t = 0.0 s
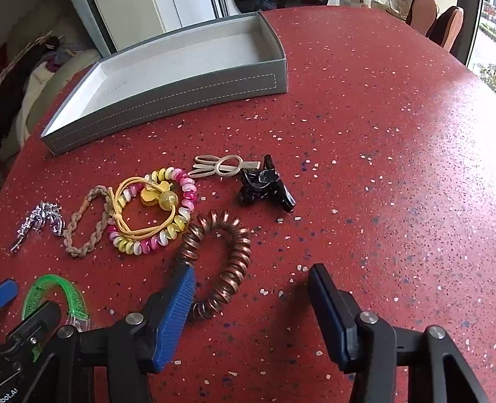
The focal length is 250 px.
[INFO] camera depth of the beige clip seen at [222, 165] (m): 0.173
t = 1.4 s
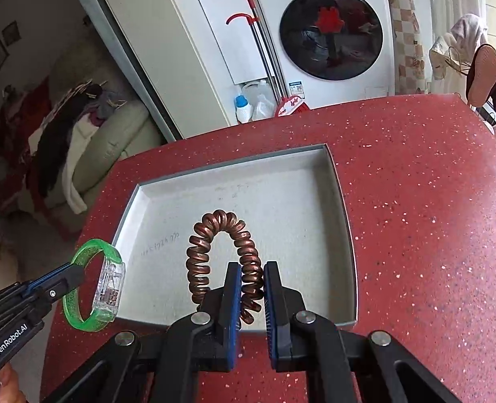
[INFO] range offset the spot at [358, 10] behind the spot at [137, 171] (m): 0.309
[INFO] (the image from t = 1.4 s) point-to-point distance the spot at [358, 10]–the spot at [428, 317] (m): 1.194
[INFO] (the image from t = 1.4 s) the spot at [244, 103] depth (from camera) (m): 1.192
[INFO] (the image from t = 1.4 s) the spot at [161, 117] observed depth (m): 1.103
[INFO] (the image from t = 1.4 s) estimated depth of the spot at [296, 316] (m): 0.073
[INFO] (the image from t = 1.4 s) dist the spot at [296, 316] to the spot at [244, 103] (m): 1.240
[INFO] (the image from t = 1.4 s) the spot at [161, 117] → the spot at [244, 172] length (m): 0.950
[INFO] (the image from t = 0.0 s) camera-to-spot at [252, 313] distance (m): 0.120
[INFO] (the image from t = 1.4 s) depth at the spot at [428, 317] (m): 0.160
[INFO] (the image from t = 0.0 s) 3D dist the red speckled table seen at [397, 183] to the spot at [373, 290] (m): 0.076
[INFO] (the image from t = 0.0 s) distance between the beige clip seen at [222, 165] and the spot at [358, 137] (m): 0.105
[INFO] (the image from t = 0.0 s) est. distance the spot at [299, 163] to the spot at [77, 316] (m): 0.189
